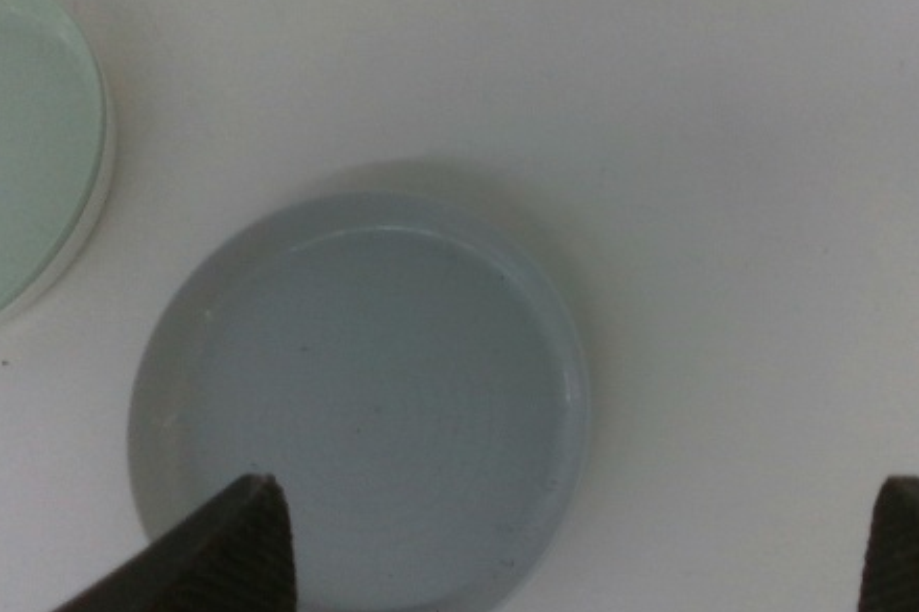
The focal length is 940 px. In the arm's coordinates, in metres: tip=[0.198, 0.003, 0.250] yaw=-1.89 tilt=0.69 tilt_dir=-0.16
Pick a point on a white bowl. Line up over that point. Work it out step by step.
White bowl: at (92, 216)
Spot straight below the gripper: (627, 600)
Gap right in the image: about -0.228 m
Gap up in the image: about 0.161 m
Image right, in the arm's axes = (cos(yaw), sin(yaw)) = (cos(-1.89), sin(-1.89)) = (-0.314, -0.949)
Image up, in the arm's axes = (-sin(yaw), cos(yaw)) = (0.949, -0.314)
Move = gap right * image right + gap up * image up = -0.228 * (-0.314, -0.949) + 0.161 * (0.949, -0.314) = (0.224, 0.166) m
New position = tip + move = (0.198, 0.003) + (0.224, 0.166) = (0.422, 0.169) m
Length of the move = sqrt(0.224^2 + 0.166^2) = 0.279 m
Lined up before the move (within 0.02 m)? 0.279 >= 0.02, so no
